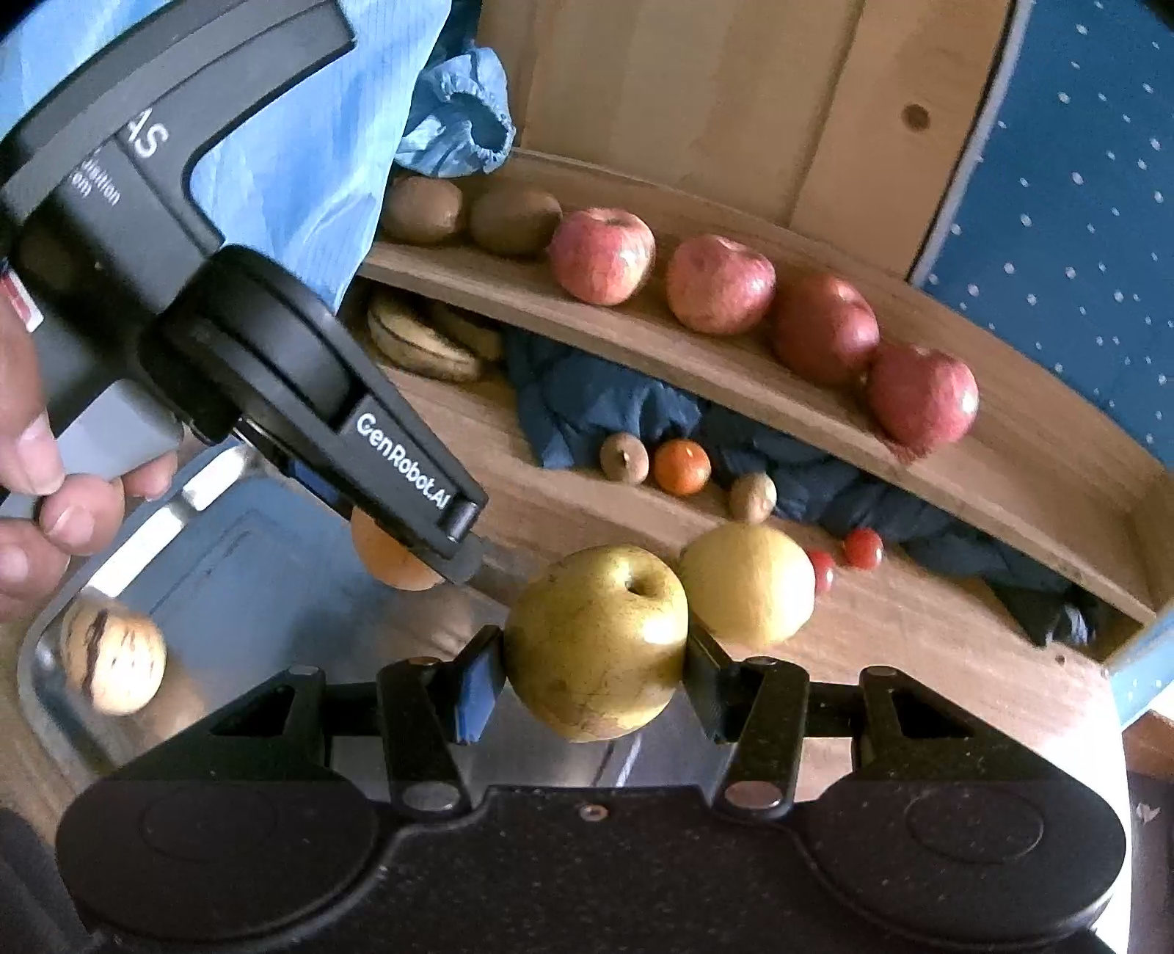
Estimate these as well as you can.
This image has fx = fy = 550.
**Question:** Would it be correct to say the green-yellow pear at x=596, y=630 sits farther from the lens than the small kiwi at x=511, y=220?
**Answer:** no

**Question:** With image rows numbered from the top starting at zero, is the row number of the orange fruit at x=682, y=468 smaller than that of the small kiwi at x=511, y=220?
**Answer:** no

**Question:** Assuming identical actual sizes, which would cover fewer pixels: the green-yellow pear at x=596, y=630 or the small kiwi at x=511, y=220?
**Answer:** the small kiwi

